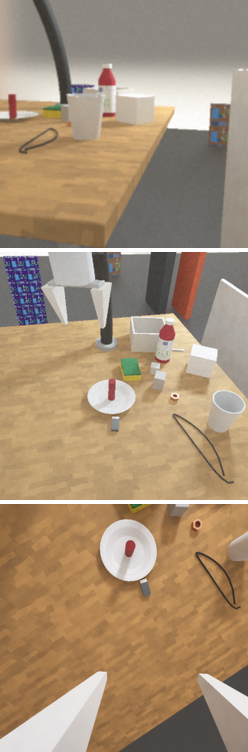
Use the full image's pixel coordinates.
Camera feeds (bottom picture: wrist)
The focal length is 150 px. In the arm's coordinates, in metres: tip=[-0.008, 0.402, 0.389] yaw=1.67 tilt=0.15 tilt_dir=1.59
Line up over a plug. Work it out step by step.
Plug: pixel (145, 587)
Where the gripper would land: (128, 610)
Gap right in the image ≈ 0.049 m
Gap up in the image ≈ 0.069 m
Image right, in the arm's axes = (cos(yaw), sin(yaw)) = (cos(1.67), sin(1.67)) = (-0.099, 0.995)
Image up, in the arm's axes = (-sin(yaw), cos(yaw)) = (-0.995, -0.099)
Move = gap right × image right + gap up × image up = 0.049 × (-0.099, 0.995) + 0.069 × (-0.995, -0.099) = (-0.074, 0.042) m
Goal = tip + move = (-0.008, 0.402) + (-0.074, 0.042) = (-0.082, 0.444) m
Length of the move = √((-0.074)² + 0.042²) = 0.085 m
Lined up to begin with (within 0.02 m)? 0.085 ≥ 0.02, so no
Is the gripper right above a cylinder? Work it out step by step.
Cylinder: pixel (130, 548)
Where the gripper would land: (128, 610)
Gap right in the image ≈ -0.002 m
Gap up in the image ≈ 0.156 m
Image right, in the arm's axes = (cos(yaw), sin(yaw)) = (cos(1.67), sin(1.67)) = (-0.099, 0.995)
Image up, in the arm's axes = (-sin(yaw), cos(yaw)) = (-0.995, -0.099)
Move = gap right × image right + gap up × image up = -0.002 × (-0.099, 0.995) + 0.156 × (-0.995, -0.099) = (-0.155, -0.017) m
Goal = tip + move = (-0.008, 0.402) + (-0.155, -0.017) = (-0.163, 0.385) m
Length of the move = √((-0.155)² + (-0.017)²) = 0.156 m
Lined up (within 0.02 m)? 0.156 ≥ 0.02, so no
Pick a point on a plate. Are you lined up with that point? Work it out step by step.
Plate: pixel (117, 549)
Where the gripper would land: (128, 610)
Gap right in the image ≈ -0.034 m
Gap up in the image ≈ 0.167 m
Image right, in the arm's axes = (cos(yaw), sin(yaw)) = (cos(1.67), sin(1.67)) = (-0.099, 0.995)
Image up, in the arm's axes = (-sin(yaw), cos(yaw)) = (-0.995, -0.099)
Move = gap right × image right + gap up × image up = -0.034 × (-0.099, 0.995) + 0.167 × (-0.995, -0.099) = (-0.163, -0.050) m
Goal = tip + move = (-0.008, 0.402) + (-0.163, -0.050) = (-0.171, 0.352) m
Length of the move = √((-0.163)² + (-0.050)²) = 0.170 m
Lined up (within 0.02 m)? 0.170 ≥ 0.02, so no
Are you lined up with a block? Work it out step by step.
Block: pixel (178, 506)
Where the gripper would land: (128, 610)
Gap right in the image ≈ 0.119 m
Gap up in the image ≈ 0.266 m
Image right, in the arm's axes = (cos(yaw), sin(yaw)) = (cos(1.67), sin(1.67)) = (-0.099, 0.995)
Image up, in the arm's axes = (-sin(yaw), cos(yaw)) = (-0.995, -0.099)
Move = gap right × image right + gap up × image up = 0.119 × (-0.099, 0.995) + 0.266 × (-0.995, -0.099) = (-0.276, 0.092) m
Goal = tip + move = (-0.008, 0.402) + (-0.276, 0.092) = (-0.284, 0.494) m
Length of the move = √((-0.276)² + 0.092²) = 0.291 m
Lined up (within 0.02 m)? 0.291 ≥ 0.02, so no
